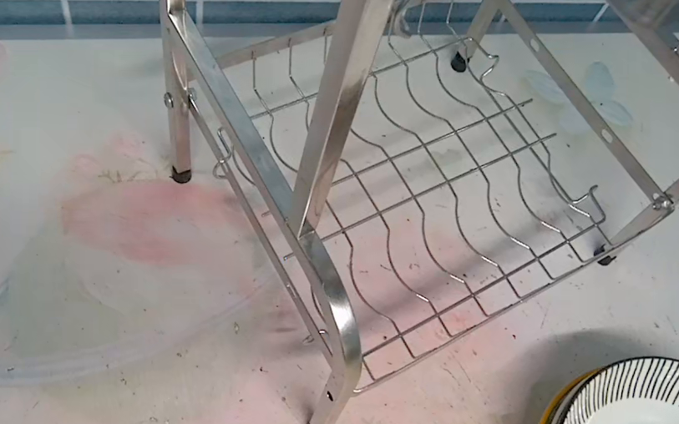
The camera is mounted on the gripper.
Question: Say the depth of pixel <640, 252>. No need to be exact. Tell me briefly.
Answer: The range from the camera to pixel <640, 252> is 0.54 m.

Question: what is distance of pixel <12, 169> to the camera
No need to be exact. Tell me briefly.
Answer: Relative to the camera, pixel <12, 169> sits at a depth of 0.43 m.

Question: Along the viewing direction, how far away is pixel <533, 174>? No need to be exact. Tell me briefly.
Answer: From the viewpoint of this photo, pixel <533, 174> is 0.56 m away.

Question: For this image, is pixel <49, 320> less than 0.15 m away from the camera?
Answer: no

